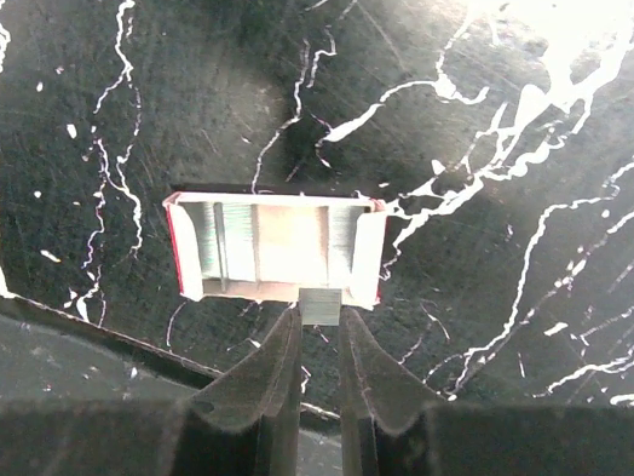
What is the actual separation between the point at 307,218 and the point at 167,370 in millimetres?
106

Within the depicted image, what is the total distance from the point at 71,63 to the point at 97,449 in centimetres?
14.7

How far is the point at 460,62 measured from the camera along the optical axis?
14.0 centimetres

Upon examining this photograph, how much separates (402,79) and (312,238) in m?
0.061

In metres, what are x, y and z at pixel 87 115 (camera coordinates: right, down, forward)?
(-0.074, -0.039, 0.155)

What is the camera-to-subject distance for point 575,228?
0.540 ft

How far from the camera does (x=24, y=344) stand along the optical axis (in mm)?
215

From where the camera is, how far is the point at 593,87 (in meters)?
0.141

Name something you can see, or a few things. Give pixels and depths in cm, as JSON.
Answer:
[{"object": "staples", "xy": [323, 303], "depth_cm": 15.1}, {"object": "small open tray", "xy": [199, 253], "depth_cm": 17.1}]

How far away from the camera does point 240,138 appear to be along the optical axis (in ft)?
0.512

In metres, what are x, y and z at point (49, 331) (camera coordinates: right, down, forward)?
(-0.120, 0.042, 0.211)

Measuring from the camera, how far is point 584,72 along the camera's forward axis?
139mm

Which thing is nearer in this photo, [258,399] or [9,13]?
[258,399]

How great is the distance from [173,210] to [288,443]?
97mm

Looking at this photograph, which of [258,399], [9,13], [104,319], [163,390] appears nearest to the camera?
[258,399]

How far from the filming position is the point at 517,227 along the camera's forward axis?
0.166 metres

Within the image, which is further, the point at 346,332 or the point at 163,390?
the point at 163,390

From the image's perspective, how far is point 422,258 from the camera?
0.175m
